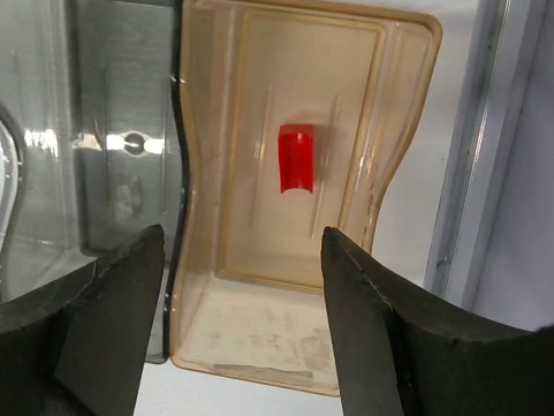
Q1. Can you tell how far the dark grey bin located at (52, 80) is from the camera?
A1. Approximately 21.7 centimetres.

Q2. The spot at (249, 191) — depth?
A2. I'd say 23.5 centimetres.

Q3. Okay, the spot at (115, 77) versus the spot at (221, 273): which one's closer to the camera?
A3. The spot at (115, 77).

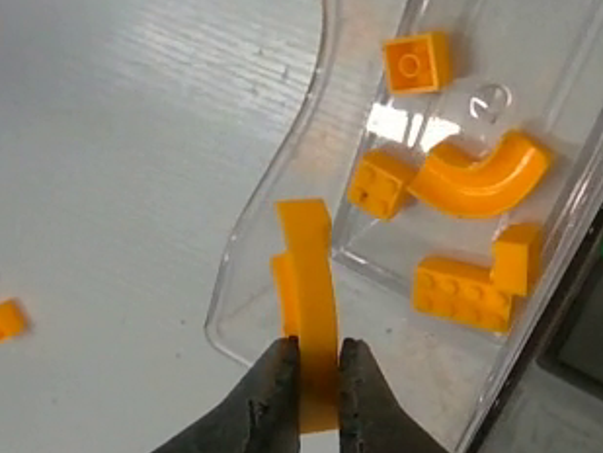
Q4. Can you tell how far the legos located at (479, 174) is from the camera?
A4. Approximately 22.3 centimetres.

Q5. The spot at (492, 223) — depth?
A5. I'd say 23.5 centimetres.

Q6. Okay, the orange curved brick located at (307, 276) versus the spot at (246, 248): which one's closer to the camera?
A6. The orange curved brick located at (307, 276).

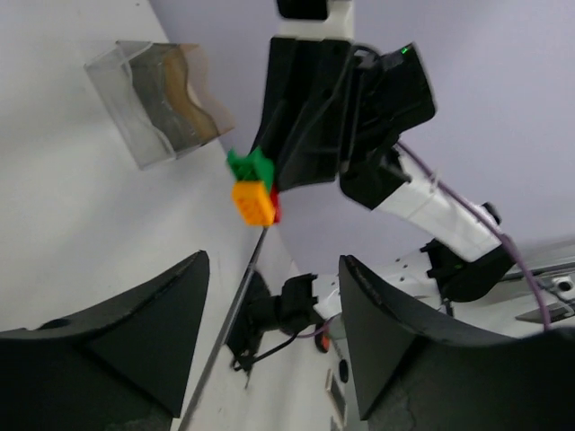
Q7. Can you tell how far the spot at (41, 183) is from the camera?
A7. Approximately 35.4 centimetres.

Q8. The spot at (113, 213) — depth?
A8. I'd say 43.2 centimetres.

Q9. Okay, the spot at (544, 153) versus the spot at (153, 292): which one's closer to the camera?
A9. The spot at (153, 292).

